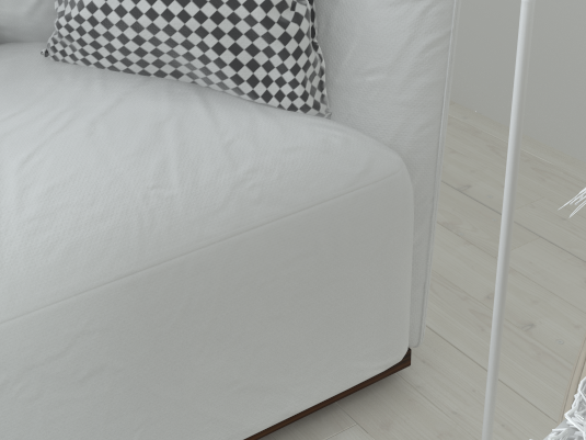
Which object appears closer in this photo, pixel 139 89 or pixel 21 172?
pixel 21 172

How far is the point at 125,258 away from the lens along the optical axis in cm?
104

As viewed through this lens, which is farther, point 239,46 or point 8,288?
point 239,46

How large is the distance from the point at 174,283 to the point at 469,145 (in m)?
1.13

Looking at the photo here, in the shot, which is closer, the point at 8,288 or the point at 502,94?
the point at 8,288

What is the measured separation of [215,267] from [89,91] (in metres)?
0.30

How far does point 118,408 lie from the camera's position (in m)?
1.11

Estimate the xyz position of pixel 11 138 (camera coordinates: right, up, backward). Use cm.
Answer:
(-33, 9, -111)

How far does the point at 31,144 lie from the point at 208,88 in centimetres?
28

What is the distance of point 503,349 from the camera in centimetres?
150

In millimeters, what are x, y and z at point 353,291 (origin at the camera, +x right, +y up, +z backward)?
(75, -90, -1256)

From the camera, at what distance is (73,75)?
1.27 metres

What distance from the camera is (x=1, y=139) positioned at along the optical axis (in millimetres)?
1106

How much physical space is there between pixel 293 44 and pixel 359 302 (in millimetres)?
341

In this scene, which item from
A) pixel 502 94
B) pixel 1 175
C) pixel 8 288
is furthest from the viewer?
pixel 502 94

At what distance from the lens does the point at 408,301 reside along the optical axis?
1341 mm

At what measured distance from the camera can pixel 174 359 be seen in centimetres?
112

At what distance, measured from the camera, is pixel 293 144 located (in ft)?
3.88

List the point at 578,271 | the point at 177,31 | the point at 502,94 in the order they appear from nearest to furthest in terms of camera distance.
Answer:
the point at 177,31, the point at 578,271, the point at 502,94

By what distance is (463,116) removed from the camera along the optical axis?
2188 mm

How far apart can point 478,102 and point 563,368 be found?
0.87 m

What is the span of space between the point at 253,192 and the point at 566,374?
60 centimetres

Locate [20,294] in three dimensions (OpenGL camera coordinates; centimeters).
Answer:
(-28, -8, -99)
